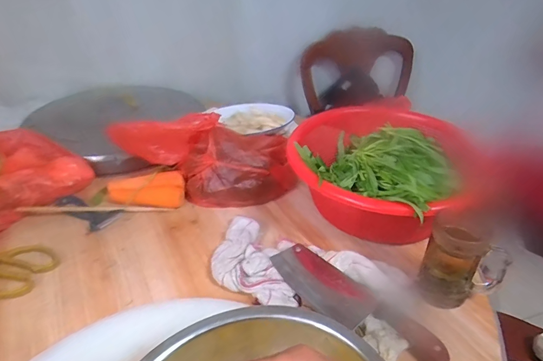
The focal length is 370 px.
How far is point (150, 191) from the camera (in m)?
0.71
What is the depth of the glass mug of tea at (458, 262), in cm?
52.7
